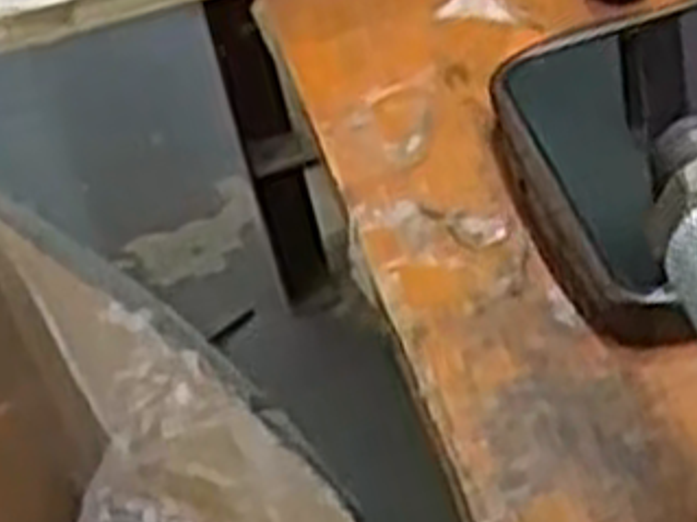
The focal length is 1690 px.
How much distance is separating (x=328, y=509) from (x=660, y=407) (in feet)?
1.093

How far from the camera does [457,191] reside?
337 mm

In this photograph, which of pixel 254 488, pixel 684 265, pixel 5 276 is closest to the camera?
pixel 684 265

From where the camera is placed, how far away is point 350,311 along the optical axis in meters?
1.297

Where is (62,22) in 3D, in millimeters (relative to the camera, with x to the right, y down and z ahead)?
(-69, -57, 411)

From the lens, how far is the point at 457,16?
0.374 meters

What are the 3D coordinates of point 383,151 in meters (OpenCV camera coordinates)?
(0.007, -0.022, 0.346)

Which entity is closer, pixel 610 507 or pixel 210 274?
pixel 610 507

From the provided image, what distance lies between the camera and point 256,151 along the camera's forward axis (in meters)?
1.206

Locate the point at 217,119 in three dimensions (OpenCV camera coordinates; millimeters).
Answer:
(-110, -120, 1437)

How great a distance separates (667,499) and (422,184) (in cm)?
9.0

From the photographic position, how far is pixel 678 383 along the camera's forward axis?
0.294 m

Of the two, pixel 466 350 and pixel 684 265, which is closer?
pixel 684 265

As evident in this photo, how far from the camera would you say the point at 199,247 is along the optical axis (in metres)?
1.373

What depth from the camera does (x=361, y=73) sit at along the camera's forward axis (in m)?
0.367

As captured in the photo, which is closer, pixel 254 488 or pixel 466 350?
pixel 466 350

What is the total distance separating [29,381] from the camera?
34.72 inches

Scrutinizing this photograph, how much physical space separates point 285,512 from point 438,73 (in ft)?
1.017

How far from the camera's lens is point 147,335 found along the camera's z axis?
27.41 inches

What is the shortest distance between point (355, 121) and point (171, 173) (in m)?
1.127

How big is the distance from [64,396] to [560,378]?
0.615m

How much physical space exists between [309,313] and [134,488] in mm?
620

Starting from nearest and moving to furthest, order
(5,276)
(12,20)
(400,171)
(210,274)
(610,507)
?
(610,507)
(400,171)
(12,20)
(5,276)
(210,274)
